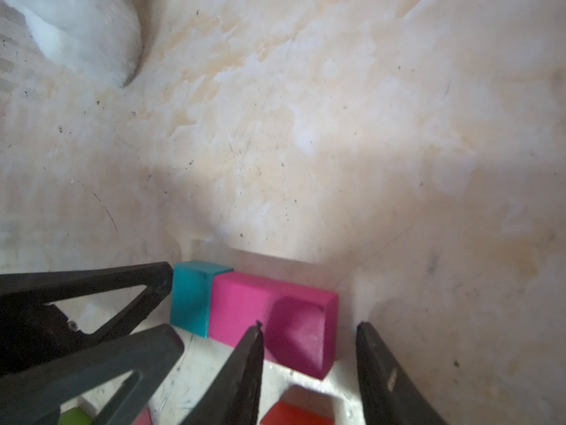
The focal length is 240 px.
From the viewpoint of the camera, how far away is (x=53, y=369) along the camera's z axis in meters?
0.084

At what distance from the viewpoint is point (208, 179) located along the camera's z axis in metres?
0.147

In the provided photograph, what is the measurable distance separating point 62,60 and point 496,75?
1.031 feet

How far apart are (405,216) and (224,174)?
3.90 inches

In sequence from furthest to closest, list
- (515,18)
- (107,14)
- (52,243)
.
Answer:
(52,243) > (107,14) > (515,18)

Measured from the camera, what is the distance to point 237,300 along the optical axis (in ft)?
0.367

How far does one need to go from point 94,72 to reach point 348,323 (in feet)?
0.757

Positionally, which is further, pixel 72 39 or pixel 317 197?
pixel 72 39

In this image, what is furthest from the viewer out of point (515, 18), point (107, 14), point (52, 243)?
point (52, 243)

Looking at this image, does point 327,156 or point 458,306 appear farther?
point 327,156

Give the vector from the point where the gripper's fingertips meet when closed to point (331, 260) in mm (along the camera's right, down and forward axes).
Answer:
(12, -30, 10)

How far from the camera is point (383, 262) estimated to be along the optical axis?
9.4 cm

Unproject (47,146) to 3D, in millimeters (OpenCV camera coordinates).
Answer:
(-241, -63, 270)

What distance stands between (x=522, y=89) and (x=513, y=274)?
0.059 metres

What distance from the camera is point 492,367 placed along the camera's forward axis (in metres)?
0.074

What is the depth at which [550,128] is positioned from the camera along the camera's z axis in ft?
0.226

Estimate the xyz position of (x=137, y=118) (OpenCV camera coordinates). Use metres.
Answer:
(-0.108, -0.066, 0.189)

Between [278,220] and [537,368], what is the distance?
4.19 inches

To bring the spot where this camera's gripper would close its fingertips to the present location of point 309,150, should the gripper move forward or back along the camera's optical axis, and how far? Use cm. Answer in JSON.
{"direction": "forward", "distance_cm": 1.9}

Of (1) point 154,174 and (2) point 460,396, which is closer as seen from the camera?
(2) point 460,396

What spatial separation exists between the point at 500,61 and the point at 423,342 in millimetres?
99

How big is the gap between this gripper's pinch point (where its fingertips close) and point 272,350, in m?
0.016

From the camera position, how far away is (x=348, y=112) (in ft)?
0.344

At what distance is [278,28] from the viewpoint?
0.127 m

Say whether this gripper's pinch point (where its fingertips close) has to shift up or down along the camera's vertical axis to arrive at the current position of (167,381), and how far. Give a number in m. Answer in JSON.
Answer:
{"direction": "down", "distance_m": 0.048}

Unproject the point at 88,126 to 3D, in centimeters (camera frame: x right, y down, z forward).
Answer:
(-17.0, -7.1, 22.8)

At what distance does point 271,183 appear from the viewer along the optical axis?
124 mm
